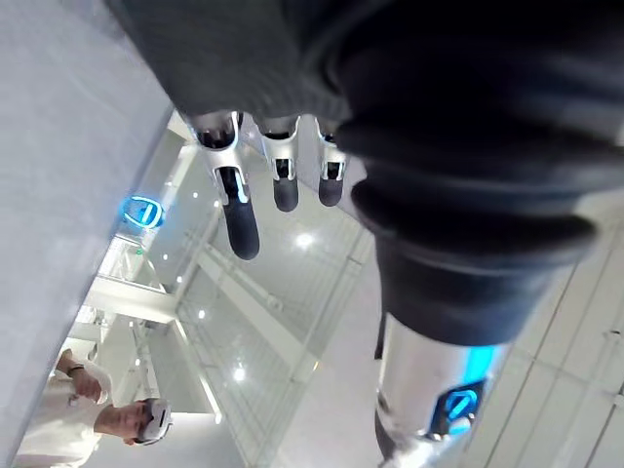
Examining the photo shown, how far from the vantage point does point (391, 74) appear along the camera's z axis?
0.06m

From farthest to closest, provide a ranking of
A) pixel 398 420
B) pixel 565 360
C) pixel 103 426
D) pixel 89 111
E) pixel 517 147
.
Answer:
pixel 565 360
pixel 103 426
pixel 89 111
pixel 398 420
pixel 517 147

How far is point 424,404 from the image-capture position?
0.320 feet

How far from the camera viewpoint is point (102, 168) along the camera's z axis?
475 millimetres

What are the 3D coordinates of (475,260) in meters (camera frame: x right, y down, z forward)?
(0.032, 0.003, 0.062)

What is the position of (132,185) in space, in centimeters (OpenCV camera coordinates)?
(-31.8, -10.1, 50.4)

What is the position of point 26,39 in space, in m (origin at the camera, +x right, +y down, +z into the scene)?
(-0.390, -0.275, 0.385)

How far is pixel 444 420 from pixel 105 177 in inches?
22.35

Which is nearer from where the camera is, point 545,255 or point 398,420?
point 545,255

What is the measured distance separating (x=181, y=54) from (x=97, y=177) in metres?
0.52

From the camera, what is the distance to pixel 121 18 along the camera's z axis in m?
0.06

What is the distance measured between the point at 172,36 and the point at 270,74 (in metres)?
0.02

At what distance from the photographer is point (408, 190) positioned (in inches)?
2.56

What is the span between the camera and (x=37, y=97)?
408 mm

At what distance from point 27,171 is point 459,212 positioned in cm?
58.5

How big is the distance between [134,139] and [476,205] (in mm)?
570

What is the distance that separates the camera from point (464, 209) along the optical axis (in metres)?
0.06

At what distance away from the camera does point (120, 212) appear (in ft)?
1.66

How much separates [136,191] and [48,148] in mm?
123

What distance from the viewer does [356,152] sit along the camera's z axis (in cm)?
7.3

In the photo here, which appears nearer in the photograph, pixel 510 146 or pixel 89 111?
pixel 510 146

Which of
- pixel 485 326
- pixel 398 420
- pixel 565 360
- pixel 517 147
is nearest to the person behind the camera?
pixel 517 147

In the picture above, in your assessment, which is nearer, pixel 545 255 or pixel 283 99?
pixel 545 255
